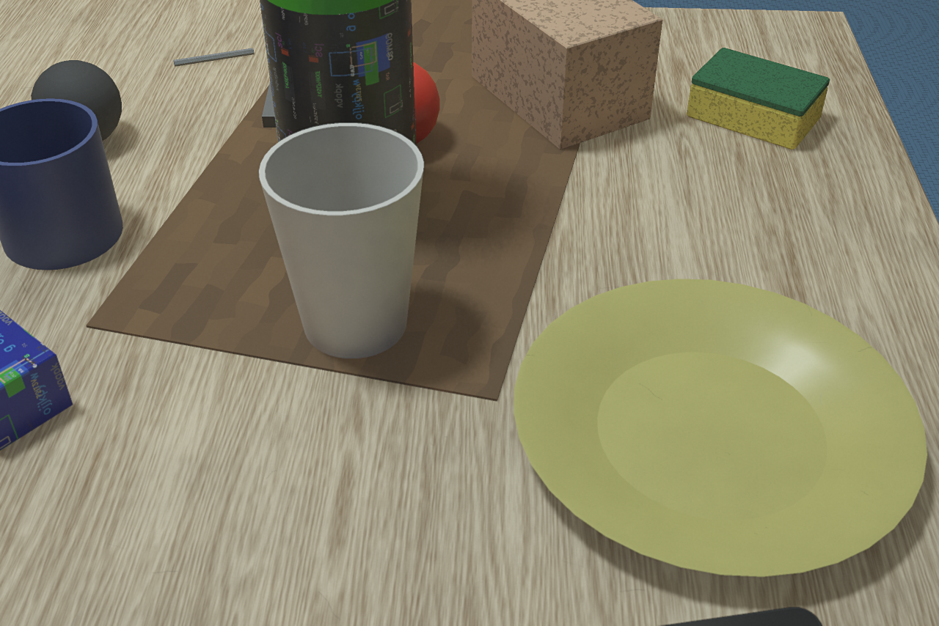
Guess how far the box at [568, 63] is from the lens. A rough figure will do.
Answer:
75 cm.
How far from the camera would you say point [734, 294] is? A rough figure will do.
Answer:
65 cm.
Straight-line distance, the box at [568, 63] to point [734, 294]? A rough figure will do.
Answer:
21 cm.
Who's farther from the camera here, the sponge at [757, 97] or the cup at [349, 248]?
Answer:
The sponge.
